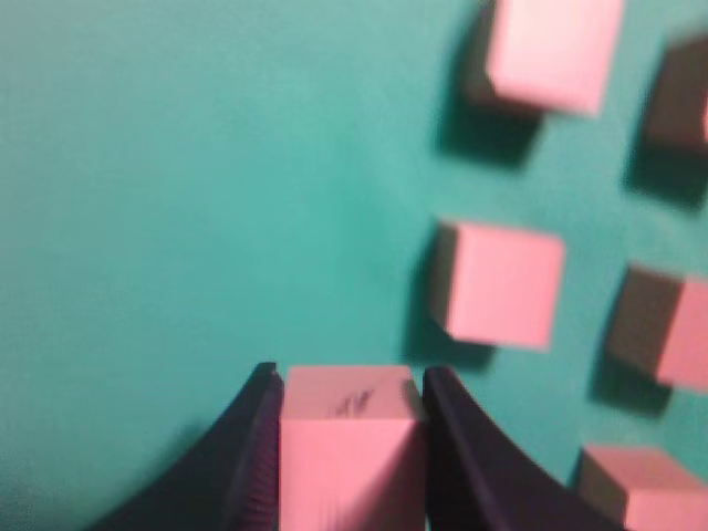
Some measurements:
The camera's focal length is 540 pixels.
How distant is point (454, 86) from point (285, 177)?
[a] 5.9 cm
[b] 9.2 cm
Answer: a
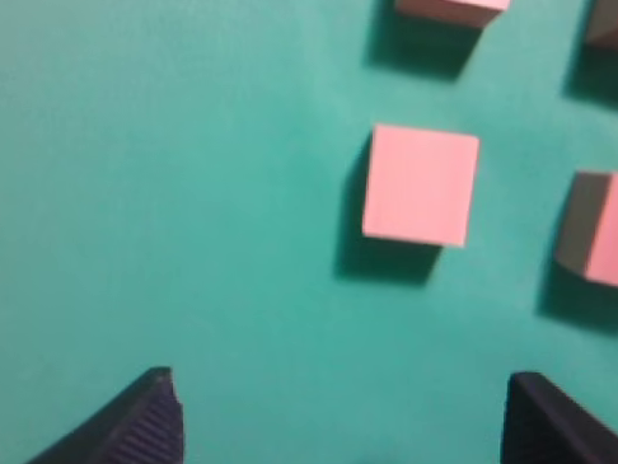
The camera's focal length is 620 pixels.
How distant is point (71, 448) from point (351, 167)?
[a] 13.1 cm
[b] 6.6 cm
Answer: a
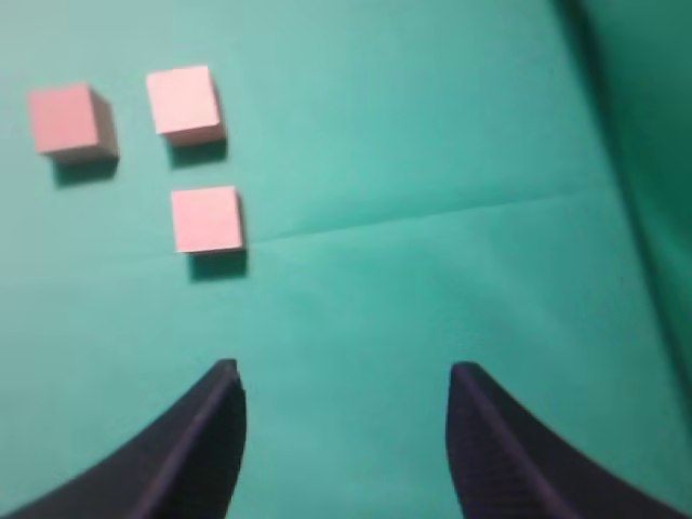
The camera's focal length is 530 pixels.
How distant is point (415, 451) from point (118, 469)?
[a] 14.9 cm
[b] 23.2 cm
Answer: b
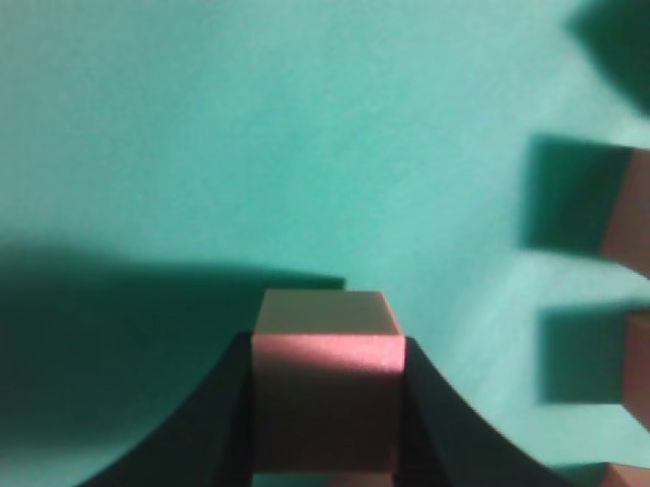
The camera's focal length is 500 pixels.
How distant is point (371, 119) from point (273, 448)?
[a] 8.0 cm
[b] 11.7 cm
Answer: a
